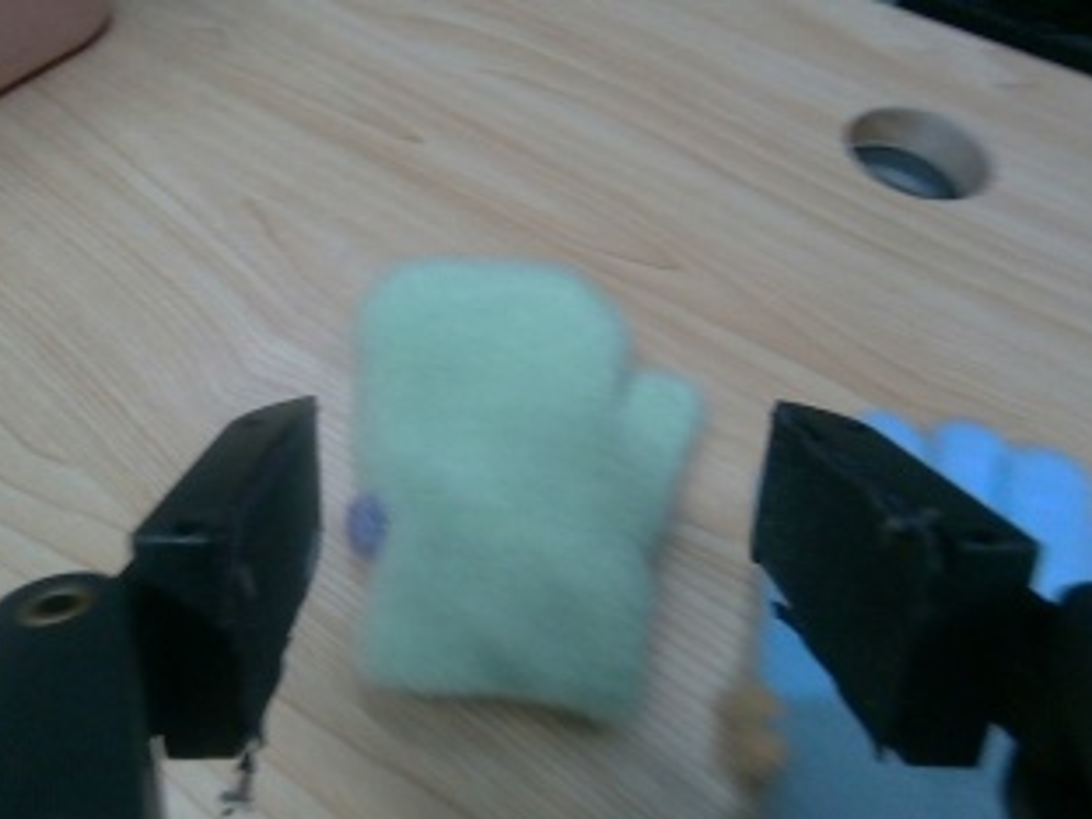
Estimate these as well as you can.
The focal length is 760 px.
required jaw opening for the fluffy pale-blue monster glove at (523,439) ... 73 millimetres
